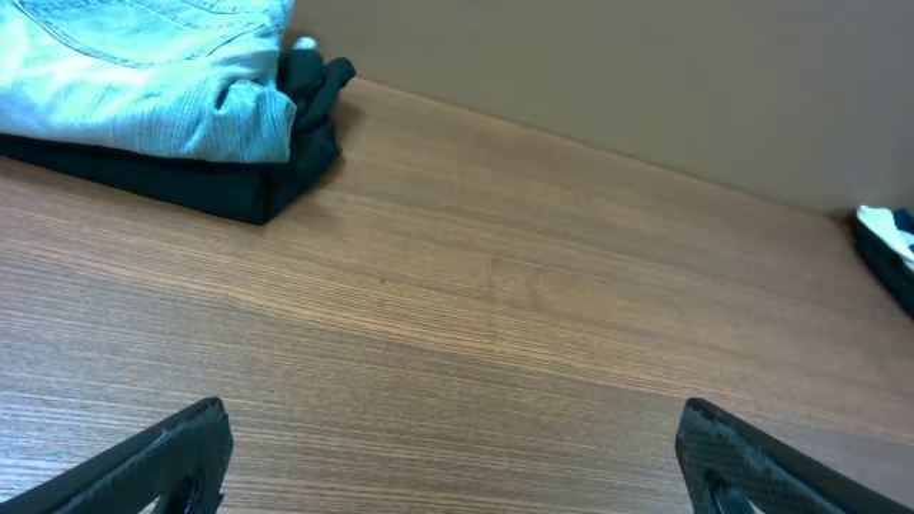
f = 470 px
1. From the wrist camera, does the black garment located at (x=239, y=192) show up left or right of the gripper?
left
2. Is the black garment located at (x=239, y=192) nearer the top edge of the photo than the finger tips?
yes
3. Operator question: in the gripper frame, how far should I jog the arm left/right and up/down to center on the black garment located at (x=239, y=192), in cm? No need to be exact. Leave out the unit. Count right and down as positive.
-14, 2
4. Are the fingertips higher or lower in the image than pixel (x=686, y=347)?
lower
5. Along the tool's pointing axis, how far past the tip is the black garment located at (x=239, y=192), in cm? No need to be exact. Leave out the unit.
21
